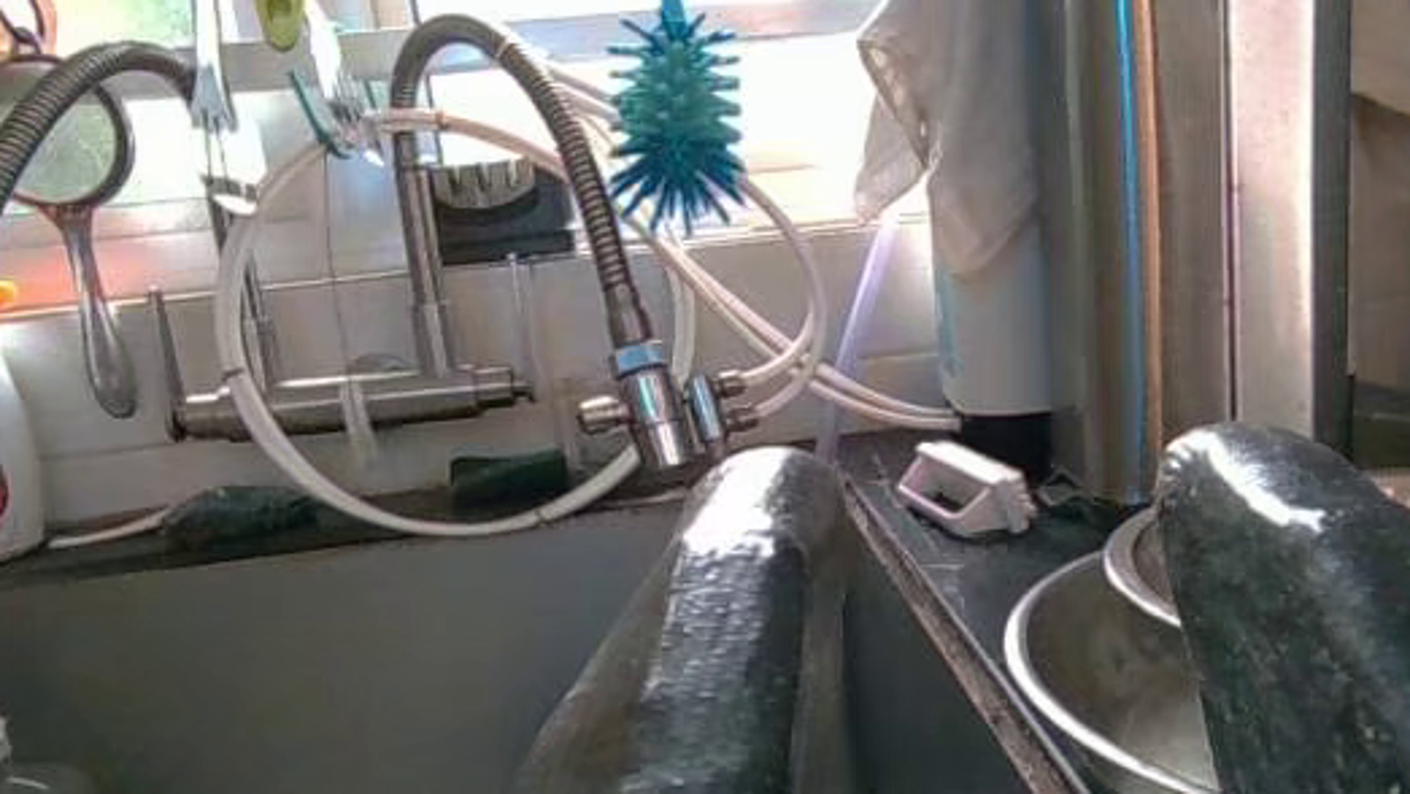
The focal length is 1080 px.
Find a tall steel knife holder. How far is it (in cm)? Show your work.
Location: (1192, 41)
Edges: (1040, 204), (1345, 190)
Size in the image = √((1345 - 1040)² + (204 - 190)²) = 305 px
Physical size ≈ 11.9 cm
Depth = focal length × physical size / size in the image = 1080 × 11.9 / 305 = 42.1 cm
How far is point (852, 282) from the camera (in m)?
0.62
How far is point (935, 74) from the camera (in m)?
0.51
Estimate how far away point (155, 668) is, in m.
0.56
